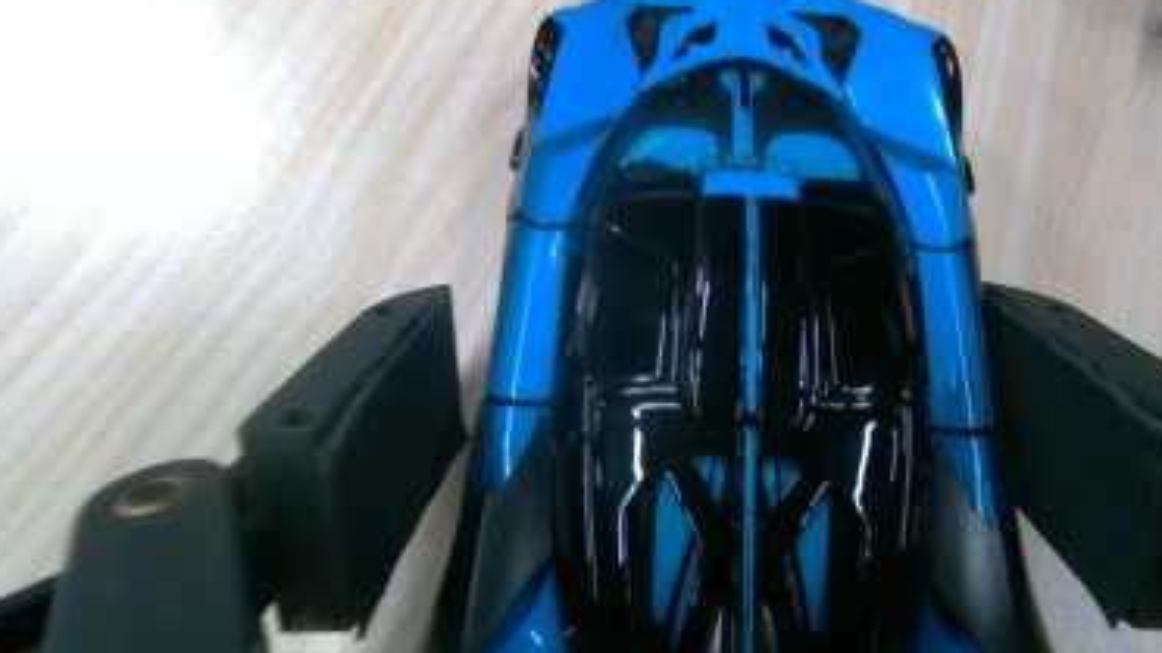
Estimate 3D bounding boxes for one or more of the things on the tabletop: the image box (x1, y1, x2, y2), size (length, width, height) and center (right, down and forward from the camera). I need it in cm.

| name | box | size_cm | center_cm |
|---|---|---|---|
| black plastic part | [241, 287, 465, 631] | [4.3, 1.2, 3.8] | [-2.5, 1.4, 8.9] |

